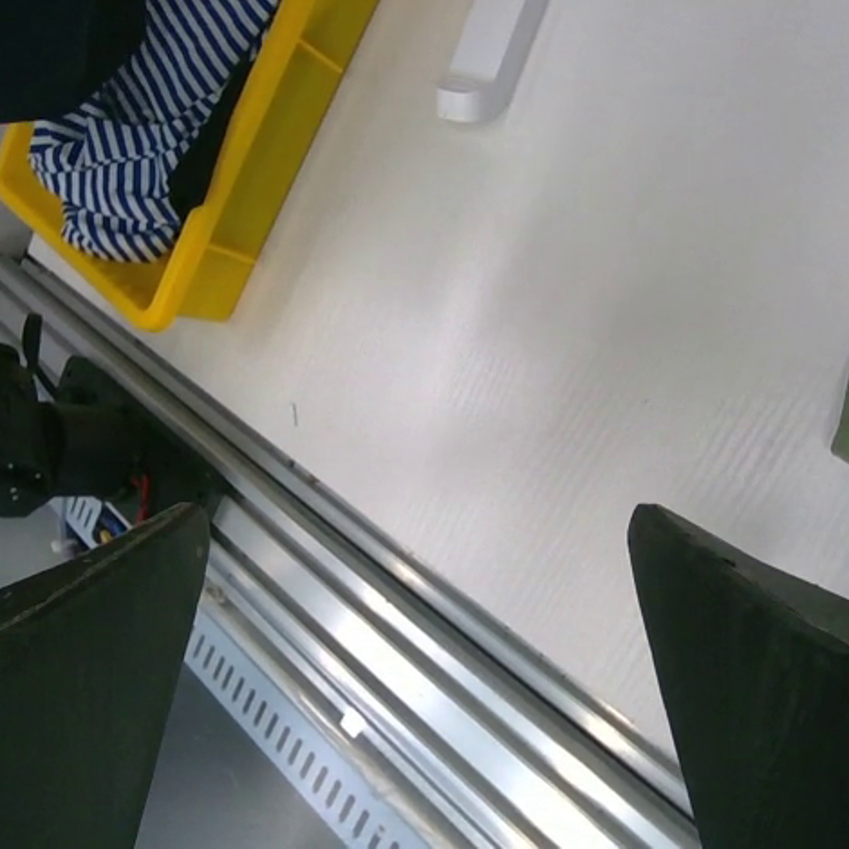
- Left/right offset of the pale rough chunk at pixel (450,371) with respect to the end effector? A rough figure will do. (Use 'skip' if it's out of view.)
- skip
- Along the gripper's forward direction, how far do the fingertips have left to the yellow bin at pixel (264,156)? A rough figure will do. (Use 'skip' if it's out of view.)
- 300mm from the fingertips.
